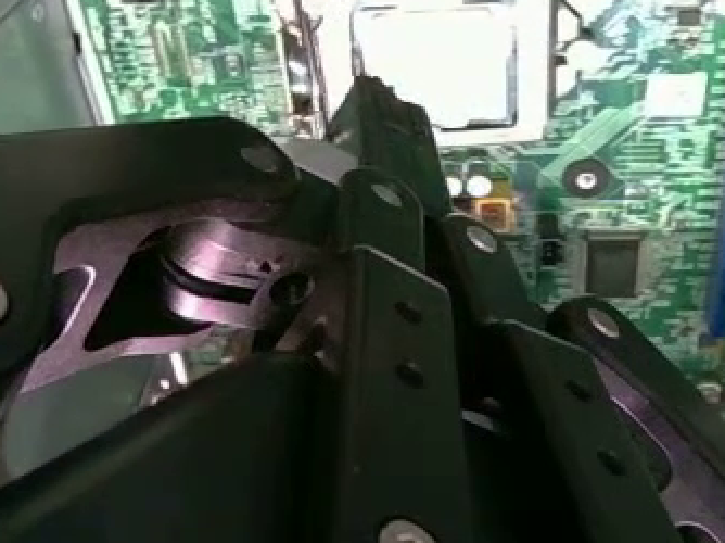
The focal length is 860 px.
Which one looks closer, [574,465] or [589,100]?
[574,465]

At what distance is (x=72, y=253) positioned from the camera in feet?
0.29

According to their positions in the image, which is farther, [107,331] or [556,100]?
[556,100]

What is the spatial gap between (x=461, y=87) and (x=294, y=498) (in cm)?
14.8

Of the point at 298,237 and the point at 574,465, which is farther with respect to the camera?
the point at 298,237

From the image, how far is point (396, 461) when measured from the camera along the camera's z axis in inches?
2.90

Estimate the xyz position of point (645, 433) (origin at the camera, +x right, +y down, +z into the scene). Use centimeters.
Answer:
(3.6, 2.0, 11.3)

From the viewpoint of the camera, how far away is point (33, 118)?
0.20 meters

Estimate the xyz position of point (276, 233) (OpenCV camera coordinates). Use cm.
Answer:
(-1.1, -0.5, 11.2)

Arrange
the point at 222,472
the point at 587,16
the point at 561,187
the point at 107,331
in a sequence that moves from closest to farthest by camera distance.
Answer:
the point at 222,472
the point at 107,331
the point at 587,16
the point at 561,187

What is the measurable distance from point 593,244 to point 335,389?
17.1 centimetres

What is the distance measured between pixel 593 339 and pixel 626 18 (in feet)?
0.35

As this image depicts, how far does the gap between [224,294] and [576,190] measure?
139mm

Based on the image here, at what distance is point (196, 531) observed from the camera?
0.07m

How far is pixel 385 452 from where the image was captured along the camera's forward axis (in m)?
0.07

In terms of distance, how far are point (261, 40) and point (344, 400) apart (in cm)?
15.0

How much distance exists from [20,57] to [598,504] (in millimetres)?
171

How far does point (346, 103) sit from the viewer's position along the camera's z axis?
15.5 centimetres

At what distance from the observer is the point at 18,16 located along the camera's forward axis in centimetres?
19.6

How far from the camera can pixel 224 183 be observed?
0.10m

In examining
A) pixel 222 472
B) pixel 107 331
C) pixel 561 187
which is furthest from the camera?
pixel 561 187

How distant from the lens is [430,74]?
20.4 cm

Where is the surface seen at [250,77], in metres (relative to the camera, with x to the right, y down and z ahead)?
(-0.029, -0.050, 0.217)
